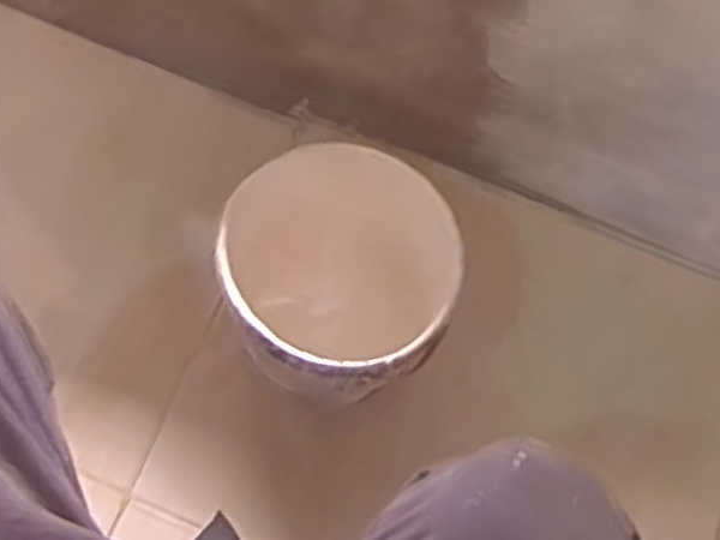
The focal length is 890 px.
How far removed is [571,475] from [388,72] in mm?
406

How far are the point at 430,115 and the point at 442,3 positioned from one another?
153mm

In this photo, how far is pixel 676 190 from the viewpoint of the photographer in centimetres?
76.2

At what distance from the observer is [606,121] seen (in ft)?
2.327

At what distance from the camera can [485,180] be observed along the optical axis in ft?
2.764

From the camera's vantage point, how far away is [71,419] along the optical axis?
2.540 feet

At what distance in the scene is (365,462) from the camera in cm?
77.5

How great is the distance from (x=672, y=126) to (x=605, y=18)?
4.92 inches

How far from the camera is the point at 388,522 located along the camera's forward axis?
0.476m

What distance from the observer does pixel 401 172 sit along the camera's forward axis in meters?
0.658

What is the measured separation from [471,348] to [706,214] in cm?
23.1

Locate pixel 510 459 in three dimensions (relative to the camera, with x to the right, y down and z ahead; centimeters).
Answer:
(7.6, 9.5, 45.4)

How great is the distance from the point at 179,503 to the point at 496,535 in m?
0.401

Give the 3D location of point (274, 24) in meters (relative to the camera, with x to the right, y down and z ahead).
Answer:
(-0.072, -0.207, 0.753)

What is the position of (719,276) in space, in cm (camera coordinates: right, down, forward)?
(33.1, 0.6, 83.3)

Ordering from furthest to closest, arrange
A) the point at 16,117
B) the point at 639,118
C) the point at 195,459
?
1. the point at 16,117
2. the point at 195,459
3. the point at 639,118

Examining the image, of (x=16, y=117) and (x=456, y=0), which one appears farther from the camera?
(x=16, y=117)

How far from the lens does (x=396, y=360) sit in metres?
0.624

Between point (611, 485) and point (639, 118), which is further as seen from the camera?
point (611, 485)

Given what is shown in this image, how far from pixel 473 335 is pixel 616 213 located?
0.569 feet

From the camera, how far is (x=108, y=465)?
0.769m

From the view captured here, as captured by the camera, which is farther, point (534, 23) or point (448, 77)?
point (448, 77)

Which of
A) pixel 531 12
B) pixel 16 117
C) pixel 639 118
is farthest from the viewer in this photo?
pixel 16 117
